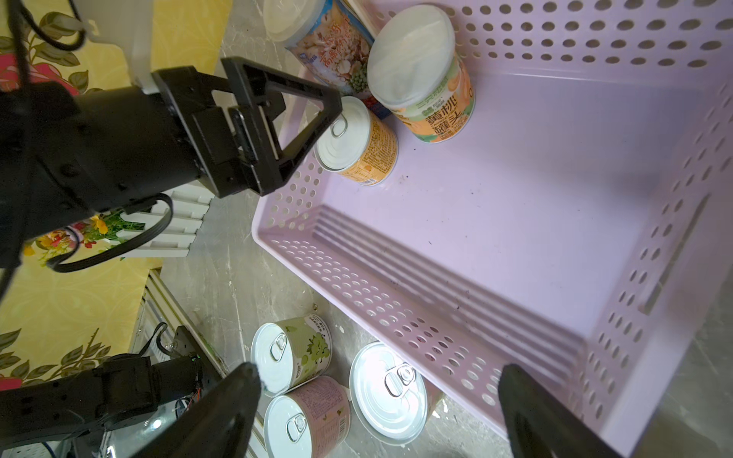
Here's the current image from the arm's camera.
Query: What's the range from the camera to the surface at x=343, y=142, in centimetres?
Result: 27.1 centimetres
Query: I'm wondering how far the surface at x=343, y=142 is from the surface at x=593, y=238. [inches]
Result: 9.2 inches
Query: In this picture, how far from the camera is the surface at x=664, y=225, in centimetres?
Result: 16.2 centimetres
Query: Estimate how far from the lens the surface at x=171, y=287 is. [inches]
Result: 22.5 inches
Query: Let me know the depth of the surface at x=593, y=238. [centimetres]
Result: 20.3 centimetres
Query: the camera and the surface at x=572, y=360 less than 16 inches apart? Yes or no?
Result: Yes
